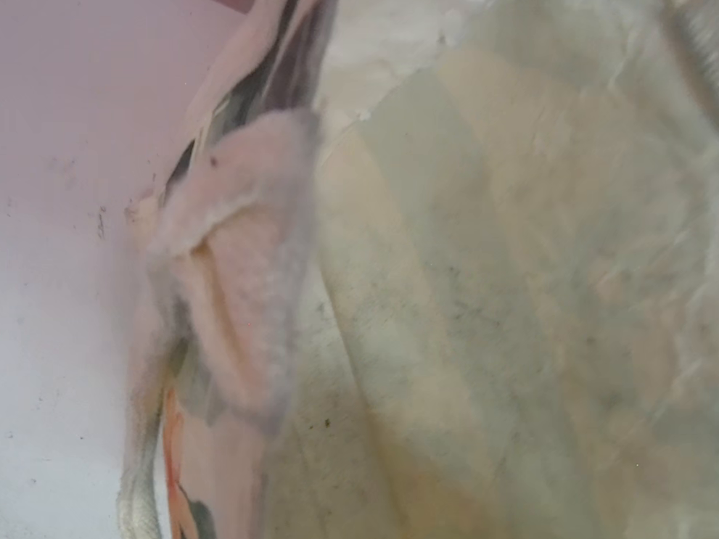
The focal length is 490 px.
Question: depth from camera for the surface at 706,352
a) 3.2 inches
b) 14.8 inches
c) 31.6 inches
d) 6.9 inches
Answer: d)

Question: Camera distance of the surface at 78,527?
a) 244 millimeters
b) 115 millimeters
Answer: a)

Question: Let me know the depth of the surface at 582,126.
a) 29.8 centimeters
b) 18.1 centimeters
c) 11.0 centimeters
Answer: b)

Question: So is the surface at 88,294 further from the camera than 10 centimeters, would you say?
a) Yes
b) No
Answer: a)

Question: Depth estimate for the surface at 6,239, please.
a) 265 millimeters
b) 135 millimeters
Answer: a)

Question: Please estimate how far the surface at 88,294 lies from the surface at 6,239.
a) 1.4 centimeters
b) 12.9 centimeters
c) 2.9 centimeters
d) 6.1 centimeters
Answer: d)

